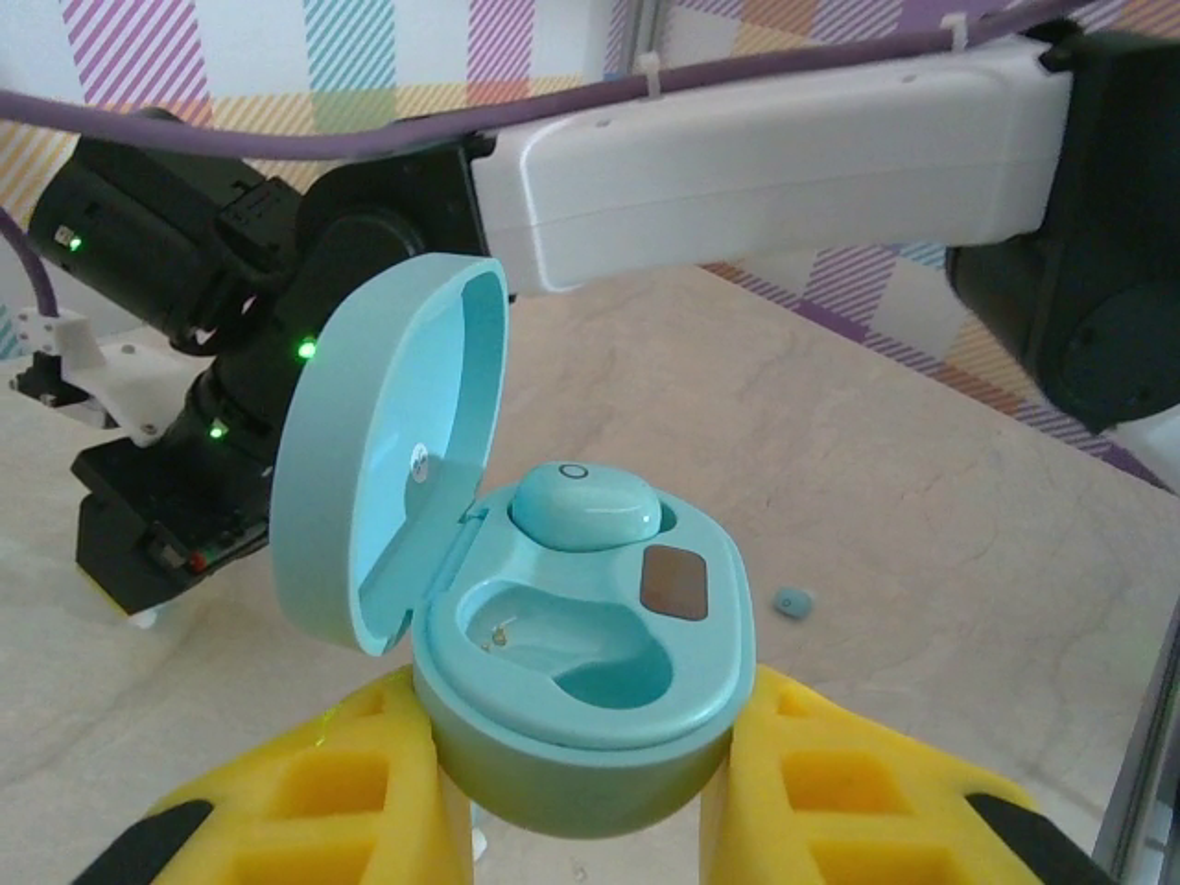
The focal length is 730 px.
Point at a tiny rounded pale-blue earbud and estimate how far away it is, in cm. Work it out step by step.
Position in the image: (576, 507)
Opposite edges: (511, 507), (660, 507)
Size in pixels = 660 - 511 = 149 px
Physical size ≈ 2.1 cm
Distance from the camera = focal length × physical size / size in pixels = 730 × 2.1 / 149 = 10.3 cm
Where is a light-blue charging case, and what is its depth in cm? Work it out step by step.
Position in the image: (583, 708)
Opposite edges: (317, 350), (692, 793)
Size in pixels = √((692 - 317)² + (793 - 350)²) = 580 px
Physical size ≈ 5.7 cm
Distance from the camera = focal length × physical size / size in pixels = 730 × 5.7 / 580 = 7.2 cm
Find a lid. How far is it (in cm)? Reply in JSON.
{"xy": [351, 533], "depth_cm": 6.2}
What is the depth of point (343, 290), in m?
0.238
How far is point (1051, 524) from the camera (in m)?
0.550
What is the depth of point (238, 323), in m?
0.279
